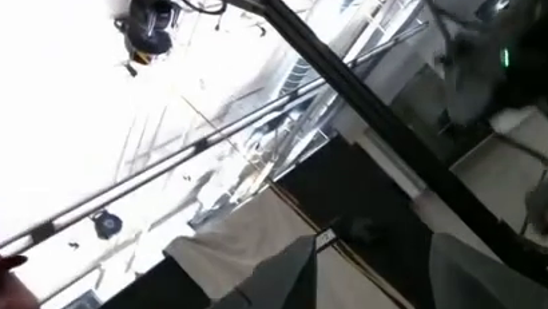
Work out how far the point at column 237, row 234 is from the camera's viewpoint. 2.42 meters
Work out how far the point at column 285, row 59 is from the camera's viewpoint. 4.13 meters
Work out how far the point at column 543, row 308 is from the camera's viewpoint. 0.06 meters
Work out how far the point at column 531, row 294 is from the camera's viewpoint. 0.06 meters
